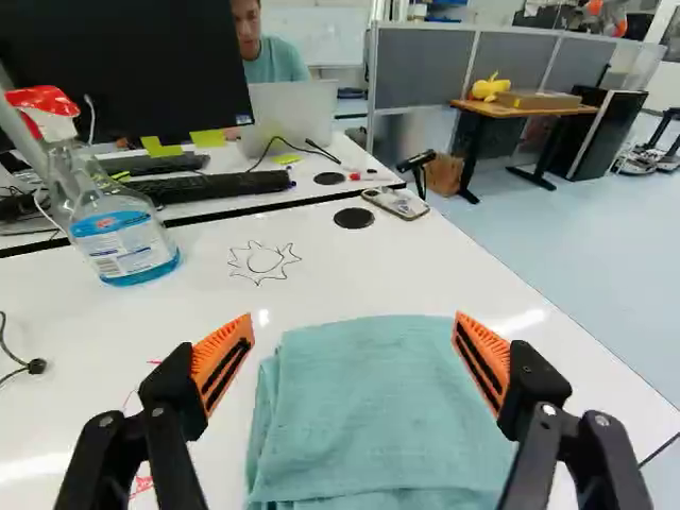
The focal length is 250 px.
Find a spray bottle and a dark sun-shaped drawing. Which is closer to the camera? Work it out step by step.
Spray bottle: at (123, 228), depth ≈ 35.1 cm
Dark sun-shaped drawing: at (262, 261), depth ≈ 44.3 cm
Depths: 35.1 < 44.3
Closer: spray bottle
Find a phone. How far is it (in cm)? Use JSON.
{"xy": [396, 202], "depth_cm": 58.9}
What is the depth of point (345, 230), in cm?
52.0
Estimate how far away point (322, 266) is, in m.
0.435
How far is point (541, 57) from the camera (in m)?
2.130
